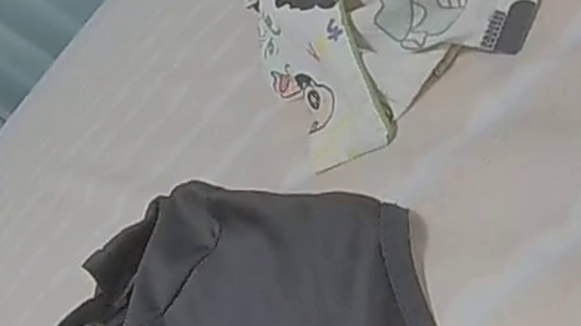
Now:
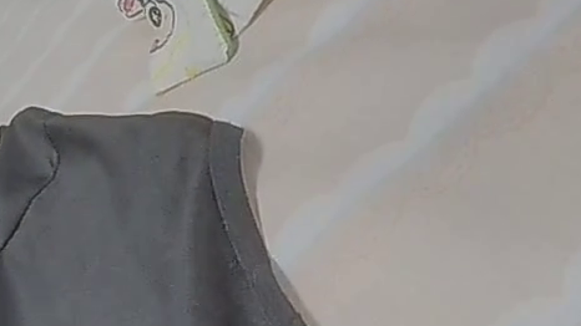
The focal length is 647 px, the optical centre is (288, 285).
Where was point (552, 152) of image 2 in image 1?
out of view
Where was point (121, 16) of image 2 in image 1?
[276, 96]
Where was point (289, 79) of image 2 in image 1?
[451, 163]
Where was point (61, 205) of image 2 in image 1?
[224, 274]
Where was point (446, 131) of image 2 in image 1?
out of view
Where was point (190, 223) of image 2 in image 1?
[363, 297]
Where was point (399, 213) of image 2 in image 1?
[565, 294]
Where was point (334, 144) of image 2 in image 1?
[499, 227]
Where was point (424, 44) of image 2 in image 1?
out of view
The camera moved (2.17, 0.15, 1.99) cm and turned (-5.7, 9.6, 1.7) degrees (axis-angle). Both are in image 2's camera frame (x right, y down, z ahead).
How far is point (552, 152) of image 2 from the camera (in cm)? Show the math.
In image 1: out of view, so can't triangulate
Depth by eye: about 17.0 cm
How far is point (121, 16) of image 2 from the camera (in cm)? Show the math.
In image 1: (276, 96)
Lens distortion: too large to triangulate
Depth by eye: about 37.1 cm
